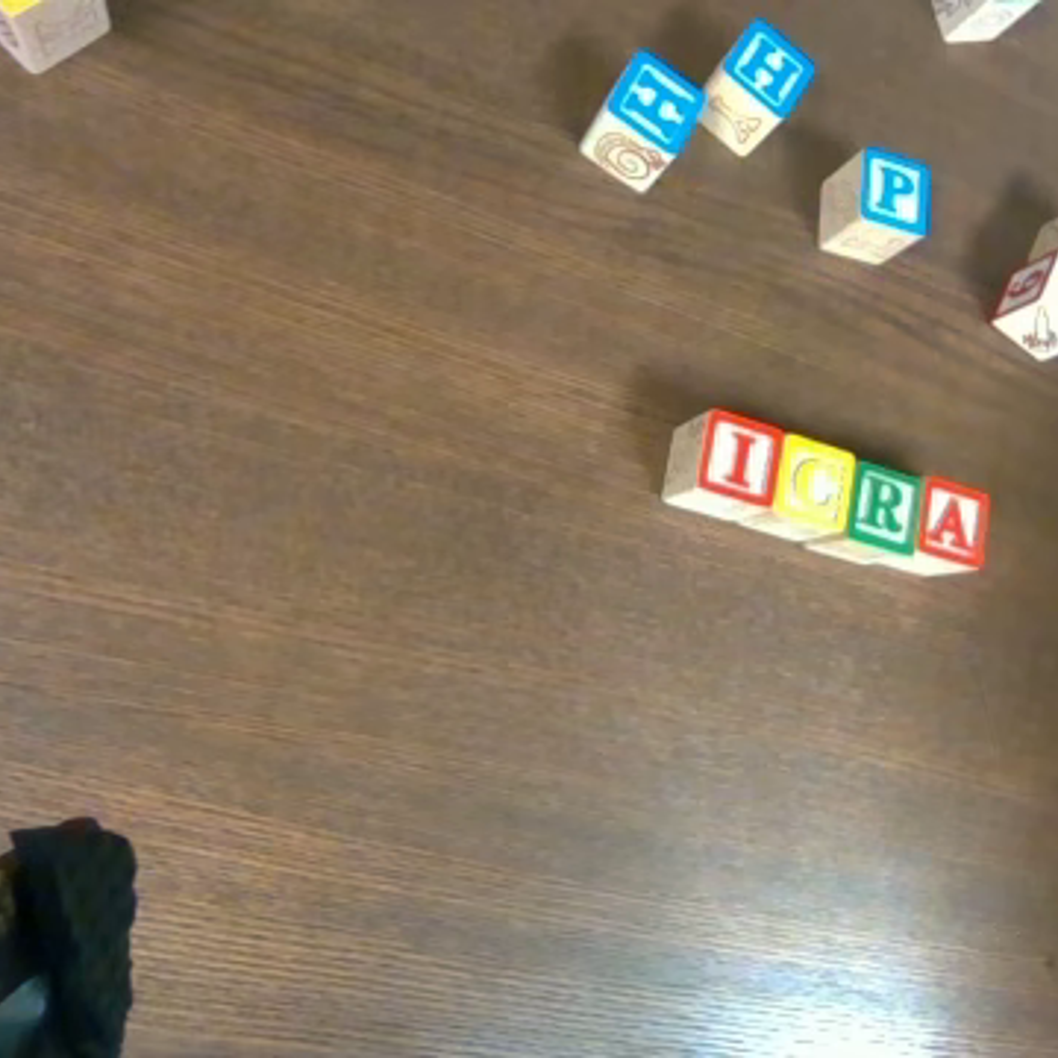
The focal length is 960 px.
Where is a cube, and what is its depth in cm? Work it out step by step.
Location: (639, 133)
Opposite edges: (612, 175), (674, 75)
Size in pixels = √((674 - 612)² + (175 - 75)²) = 118 px
Actual size ≈ 4.0 cm
Depth = focal length · actual size / size in pixels = 960 · 4.0 / 118 = 32.5 cm
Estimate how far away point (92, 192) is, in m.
0.299
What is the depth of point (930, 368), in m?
0.402
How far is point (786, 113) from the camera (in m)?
0.356
